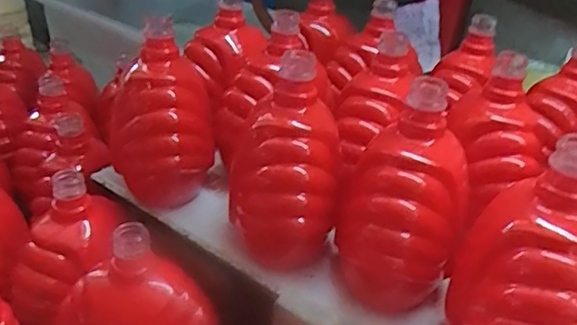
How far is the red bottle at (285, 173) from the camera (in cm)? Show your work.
Edges: (292, 49), (278, 270)
True span ≈ 17.6 cm
Span in pixels = √((292 - 278)² + (270 - 49)²) = 221 px
Focal length ≈ 560 px
Distance from the camera = focal length · true span / span in pixels = 560 · 17.6 / 221 = 44.6 cm
